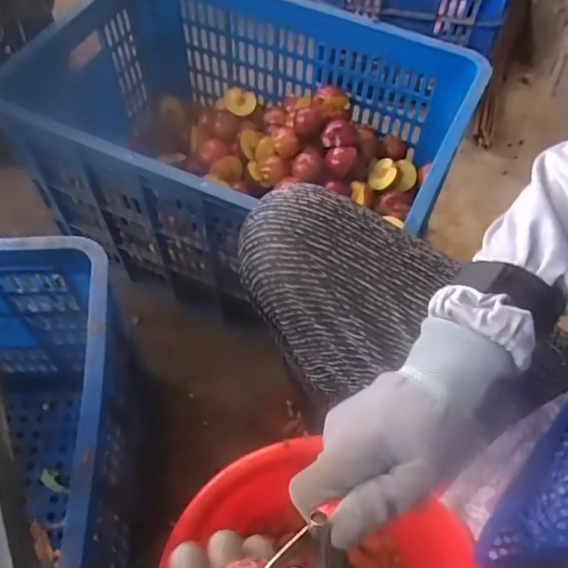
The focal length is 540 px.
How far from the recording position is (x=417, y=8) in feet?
3.243

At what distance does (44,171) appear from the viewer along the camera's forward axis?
28.68 inches

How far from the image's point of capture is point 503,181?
1.010 metres

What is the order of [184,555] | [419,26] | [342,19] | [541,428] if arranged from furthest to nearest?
[419,26] → [342,19] → [541,428] → [184,555]

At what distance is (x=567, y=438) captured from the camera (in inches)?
14.50

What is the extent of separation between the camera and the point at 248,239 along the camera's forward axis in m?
0.406

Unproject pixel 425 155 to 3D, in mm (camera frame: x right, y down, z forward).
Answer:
(211, -190, 831)

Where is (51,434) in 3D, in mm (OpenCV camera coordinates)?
(-321, 209, 739)

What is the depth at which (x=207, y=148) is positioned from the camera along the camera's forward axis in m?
0.865

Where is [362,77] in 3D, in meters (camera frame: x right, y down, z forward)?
(0.115, -0.300, 0.826)

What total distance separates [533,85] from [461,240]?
42.0cm

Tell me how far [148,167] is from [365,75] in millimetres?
382

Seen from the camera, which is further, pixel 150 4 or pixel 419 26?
pixel 419 26

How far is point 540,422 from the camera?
0.370 m

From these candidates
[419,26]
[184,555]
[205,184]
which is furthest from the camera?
[419,26]

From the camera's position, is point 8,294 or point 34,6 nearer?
point 8,294

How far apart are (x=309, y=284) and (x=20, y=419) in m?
0.555

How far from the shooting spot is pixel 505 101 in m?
1.173

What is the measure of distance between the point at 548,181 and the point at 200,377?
58.0 centimetres

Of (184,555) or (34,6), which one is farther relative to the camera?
(34,6)

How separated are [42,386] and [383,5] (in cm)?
85.6

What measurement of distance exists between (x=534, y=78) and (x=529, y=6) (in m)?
0.155

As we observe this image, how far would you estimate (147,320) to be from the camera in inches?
32.78
